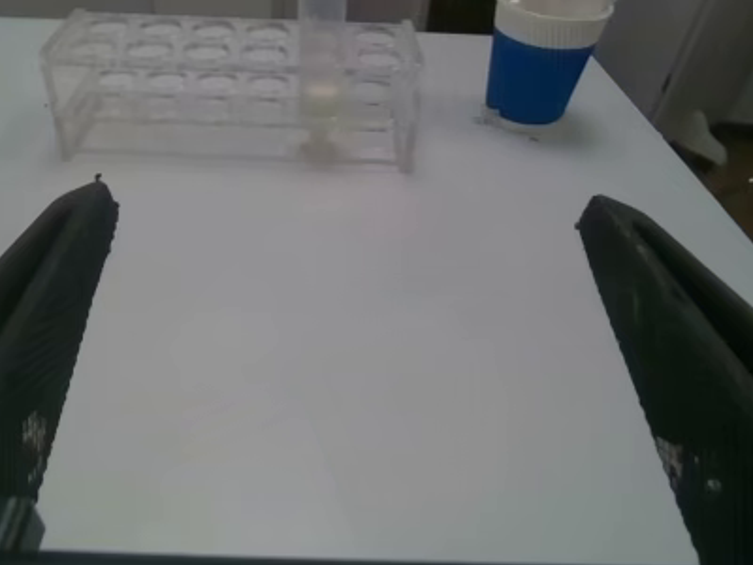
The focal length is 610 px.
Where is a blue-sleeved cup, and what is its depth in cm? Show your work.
Position in the image: (558, 34)
Edge pixels: (491, 49), (588, 60)
Apparent span = √((588 − 491)² + (60 − 49)²) = 98 px
Actual span ≈ 6.5 cm
Distance = focal length × actual span / apparent span = 610 × 6.5 / 98 = 40.5 cm
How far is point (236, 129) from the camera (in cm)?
42.4
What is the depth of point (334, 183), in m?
0.40
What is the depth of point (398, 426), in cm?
26.4
